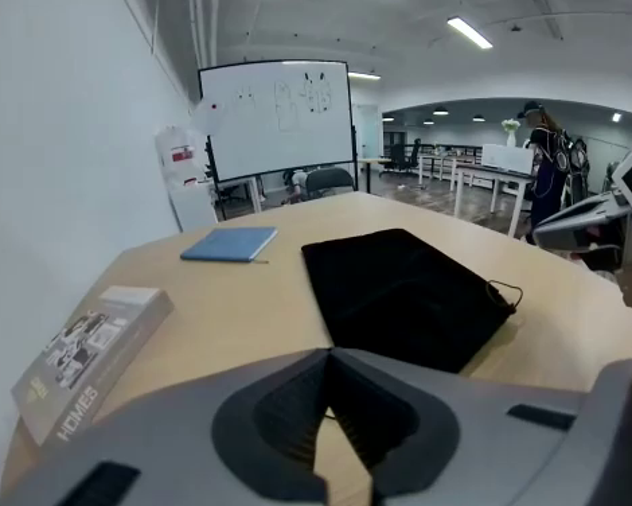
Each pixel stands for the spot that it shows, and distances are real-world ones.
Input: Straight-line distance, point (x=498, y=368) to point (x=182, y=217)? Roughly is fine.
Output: Close to 182 cm.
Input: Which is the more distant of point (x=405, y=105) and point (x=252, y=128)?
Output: Point (x=405, y=105) is farther.
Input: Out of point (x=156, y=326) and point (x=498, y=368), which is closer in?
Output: It's point (x=498, y=368).
